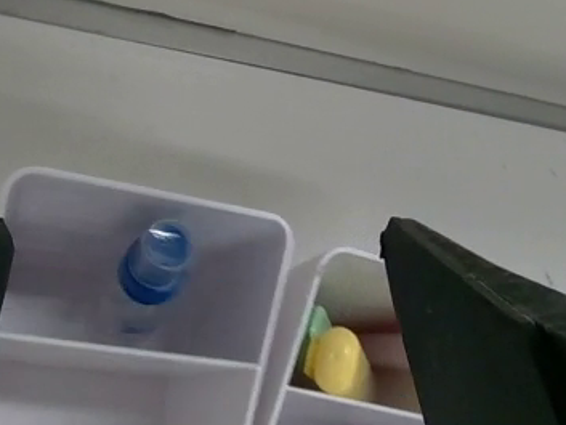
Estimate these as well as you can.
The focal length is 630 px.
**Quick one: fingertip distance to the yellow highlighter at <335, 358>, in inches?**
4.0

